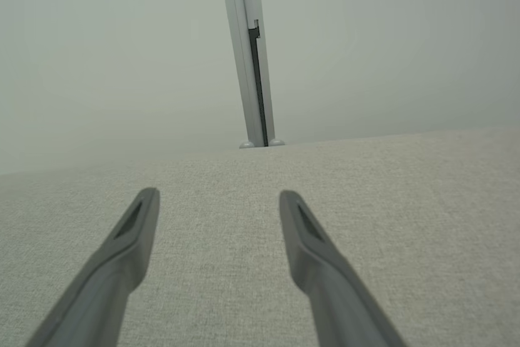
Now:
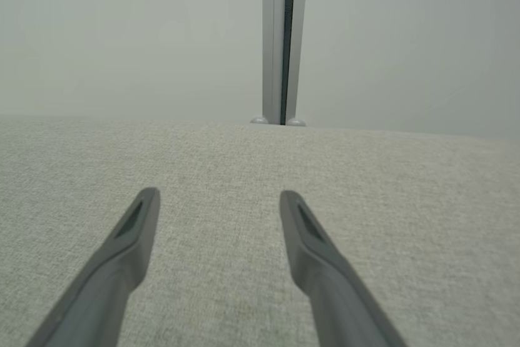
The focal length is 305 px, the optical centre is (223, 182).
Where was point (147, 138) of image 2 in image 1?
[167, 170]
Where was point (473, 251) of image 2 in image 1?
[372, 204]
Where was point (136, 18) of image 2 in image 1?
[136, 78]
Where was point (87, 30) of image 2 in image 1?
[97, 92]
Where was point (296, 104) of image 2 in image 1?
[274, 127]
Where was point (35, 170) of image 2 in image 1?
[97, 201]
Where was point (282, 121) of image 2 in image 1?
[265, 143]
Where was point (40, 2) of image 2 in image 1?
[56, 75]
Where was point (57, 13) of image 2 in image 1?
[70, 82]
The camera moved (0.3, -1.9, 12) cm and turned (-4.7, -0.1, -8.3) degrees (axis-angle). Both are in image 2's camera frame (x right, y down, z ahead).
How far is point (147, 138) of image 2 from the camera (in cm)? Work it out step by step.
Same point in image 1: (167, 170)
Lens distortion: small
With the camera's turn undone = (167, 170) rotated by (4.7, 0.1, 8.3) degrees = (171, 137)
Disparity in x = 171 - 147 = 24 px
Pixels from centre = 171 - 223 = -52 px
Depth = (focal length × move right - pixels from centre × move ahead) / disparity = (305 × 0.3 - (-52) × 12) / 24 = (91.5 - (-624)) / 24 = 715.5 / 24 = 29.8 cm
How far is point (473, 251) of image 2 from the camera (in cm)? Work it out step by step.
Same point in image 1: (372, 204)
Lens distortion: too large to triangulate
Depth by eye ≈ 15.3 cm
